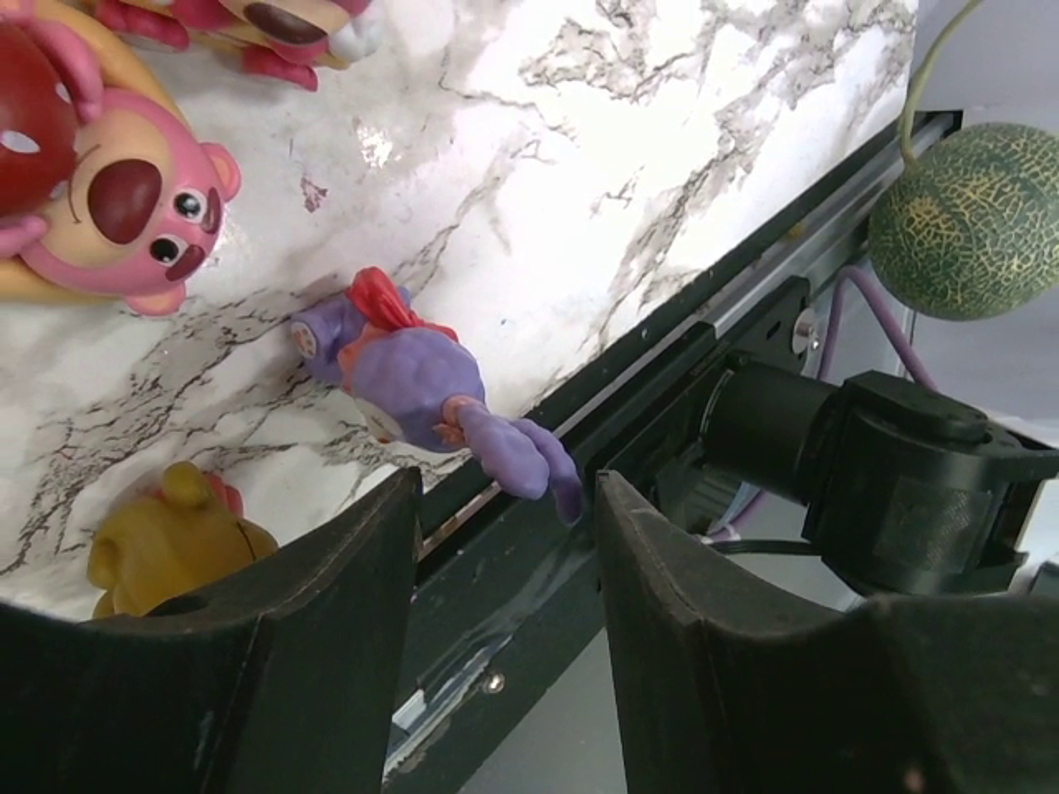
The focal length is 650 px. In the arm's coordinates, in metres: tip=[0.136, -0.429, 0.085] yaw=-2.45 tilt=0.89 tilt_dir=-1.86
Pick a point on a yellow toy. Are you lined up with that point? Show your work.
Yellow toy: pixel (177, 538)
Where the gripper would land if lowered vertically: (344, 400)
Offset right in the picture ≈ -0.059 m
Offset up in the picture ≈ -0.003 m
Picture right, in the arm's axes = (cos(yaw), sin(yaw)) = (cos(-2.45), sin(-2.45)) = (-0.770, -0.638)
Picture up, in the arm's axes = (-sin(yaw), cos(yaw)) = (0.638, -0.770)
Move = offset right × picture right + offset up × picture up = -0.059 × (-0.770, -0.638) + (-0.003) × (0.638, -0.770) = (0.044, 0.040) m
Target = tip + move = (0.136, -0.429) + (0.044, 0.040) = (0.180, -0.389) m
Distance to move = √(0.044² + 0.040²) = 0.059 m
Lined up (within 0.02 m)? 0.059 ≥ 0.02, so no
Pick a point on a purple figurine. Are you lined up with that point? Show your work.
Purple figurine: pixel (414, 381)
Where the gripper would land if lowered vertically: (344, 400)
Offset right in the picture ≈ -0.008 m (measured in the arm's xy plane; from this camera angle, the point appears right of the landing spot)
Offset up in the picture ≈ 0.022 m
Picture right, in the arm's axes = (cos(yaw), sin(yaw)) = (cos(-2.45), sin(-2.45)) = (-0.770, -0.638)
Picture up, in the arm's axes = (-sin(yaw), cos(yaw)) = (0.638, -0.770)
Move = offset right × picture right + offset up × picture up = -0.008 × (-0.770, -0.638) + 0.022 × (0.638, -0.770) = (0.020, -0.012) m
Target = tip + move = (0.136, -0.429) + (0.020, -0.012) = (0.156, -0.441) m
Distance to move = √(0.020² + (-0.012)²) = 0.023 m
Lined up (within 0.02 m)? 0.023 ≥ 0.02, so no
